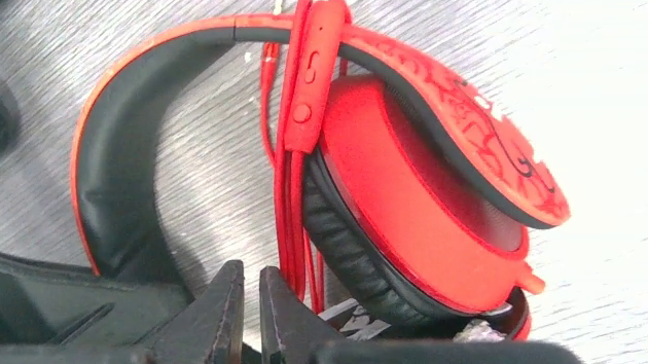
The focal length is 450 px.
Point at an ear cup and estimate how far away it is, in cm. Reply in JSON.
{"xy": [384, 291], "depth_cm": 13.0}
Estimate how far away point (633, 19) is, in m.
0.152
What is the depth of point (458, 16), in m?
0.168
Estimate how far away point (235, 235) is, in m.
0.220
